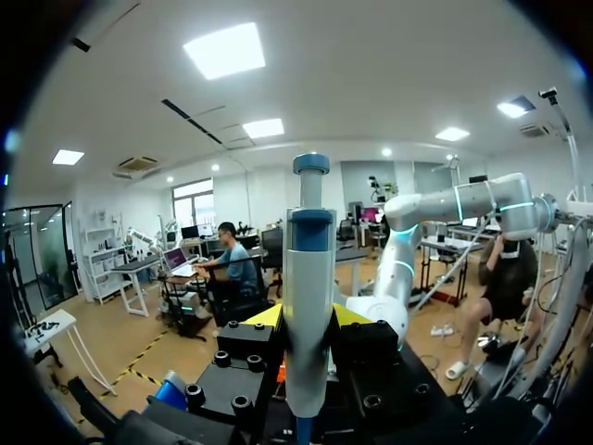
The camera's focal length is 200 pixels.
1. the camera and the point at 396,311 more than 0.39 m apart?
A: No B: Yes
A
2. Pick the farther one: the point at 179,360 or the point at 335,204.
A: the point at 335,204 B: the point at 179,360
A
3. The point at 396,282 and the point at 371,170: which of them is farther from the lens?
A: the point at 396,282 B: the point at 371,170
B
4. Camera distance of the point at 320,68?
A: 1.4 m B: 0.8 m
A
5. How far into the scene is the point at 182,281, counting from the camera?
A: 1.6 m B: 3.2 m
A
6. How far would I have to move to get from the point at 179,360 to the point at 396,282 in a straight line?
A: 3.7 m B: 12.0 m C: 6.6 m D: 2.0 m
D
